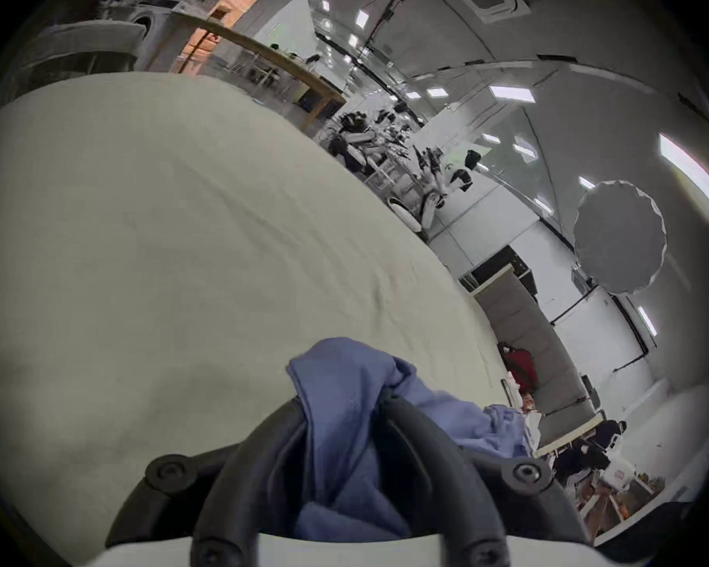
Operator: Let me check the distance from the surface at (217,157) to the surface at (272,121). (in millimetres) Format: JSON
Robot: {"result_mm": 538}
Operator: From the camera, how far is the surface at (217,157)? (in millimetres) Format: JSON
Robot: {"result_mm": 256}
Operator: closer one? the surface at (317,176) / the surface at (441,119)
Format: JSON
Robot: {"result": "surface at (317,176)"}
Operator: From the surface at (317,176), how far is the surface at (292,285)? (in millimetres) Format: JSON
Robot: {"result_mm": 418}
